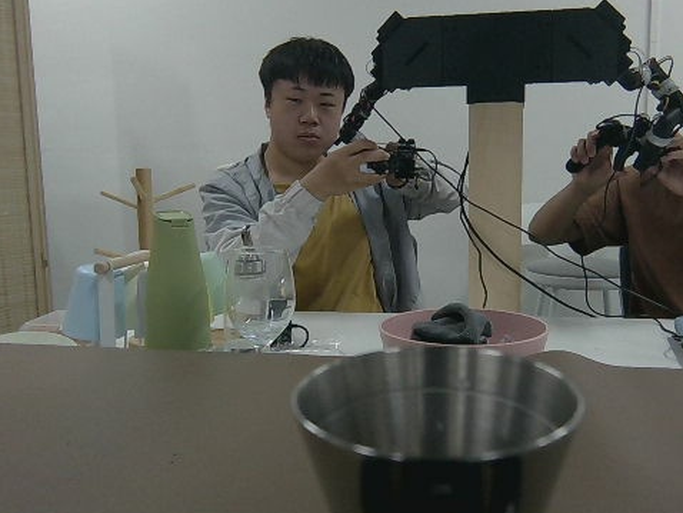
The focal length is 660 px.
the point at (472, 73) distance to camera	1.14 meters.
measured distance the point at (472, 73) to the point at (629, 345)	0.52 meters.
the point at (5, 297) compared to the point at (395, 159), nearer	The point at (395, 159).
